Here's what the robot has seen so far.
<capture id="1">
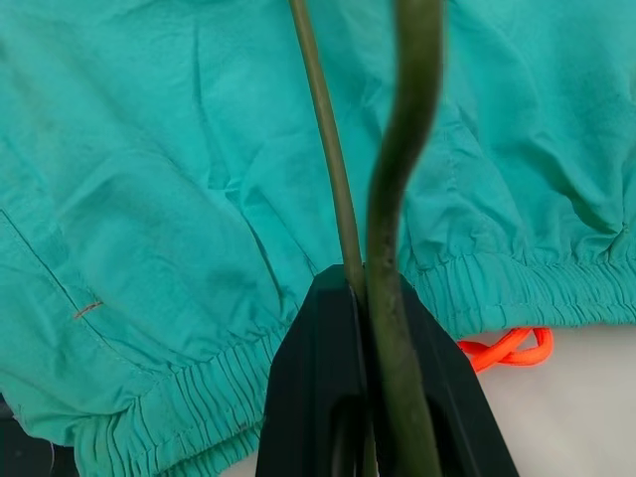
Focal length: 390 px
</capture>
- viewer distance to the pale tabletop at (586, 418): 0.142 metres
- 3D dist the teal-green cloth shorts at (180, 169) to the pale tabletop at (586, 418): 0.171 metres
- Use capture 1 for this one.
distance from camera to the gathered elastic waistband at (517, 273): 0.117 metres
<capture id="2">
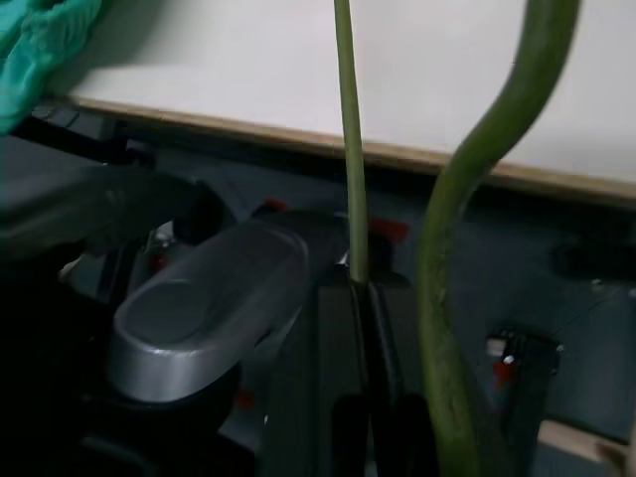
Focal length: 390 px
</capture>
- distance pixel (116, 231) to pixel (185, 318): 0.274 metres
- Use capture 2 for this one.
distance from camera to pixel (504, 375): 0.682 metres
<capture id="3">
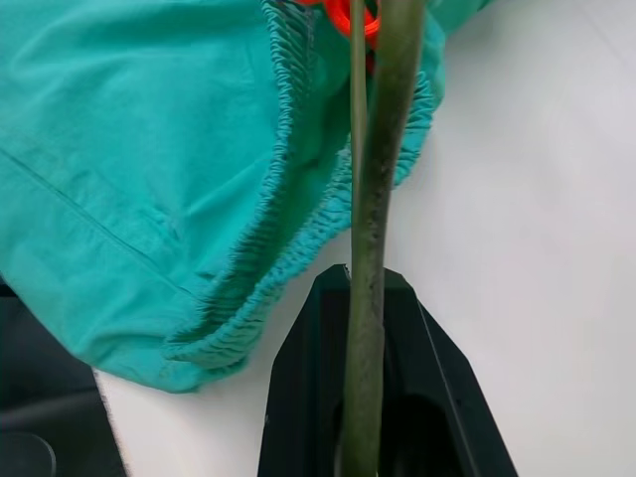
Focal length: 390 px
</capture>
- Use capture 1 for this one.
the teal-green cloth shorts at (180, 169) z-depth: 0.132 metres
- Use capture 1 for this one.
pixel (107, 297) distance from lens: 0.115 metres
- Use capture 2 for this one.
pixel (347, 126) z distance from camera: 0.092 metres
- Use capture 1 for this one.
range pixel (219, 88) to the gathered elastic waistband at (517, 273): 0.116 metres
